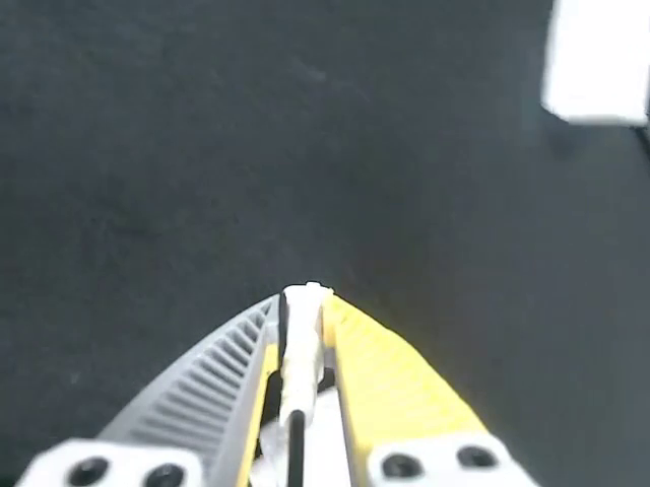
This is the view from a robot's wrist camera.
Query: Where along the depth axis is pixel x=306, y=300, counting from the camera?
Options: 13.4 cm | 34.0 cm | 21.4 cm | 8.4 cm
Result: 13.4 cm
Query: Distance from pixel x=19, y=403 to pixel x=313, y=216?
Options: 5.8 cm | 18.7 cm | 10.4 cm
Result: 10.4 cm
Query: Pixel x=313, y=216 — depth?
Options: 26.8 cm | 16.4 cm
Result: 16.4 cm
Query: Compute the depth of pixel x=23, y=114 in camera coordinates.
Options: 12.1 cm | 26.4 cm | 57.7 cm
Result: 12.1 cm
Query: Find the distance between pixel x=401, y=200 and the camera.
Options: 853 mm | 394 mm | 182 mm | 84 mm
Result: 182 mm
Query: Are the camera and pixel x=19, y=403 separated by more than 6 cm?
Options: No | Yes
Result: Yes
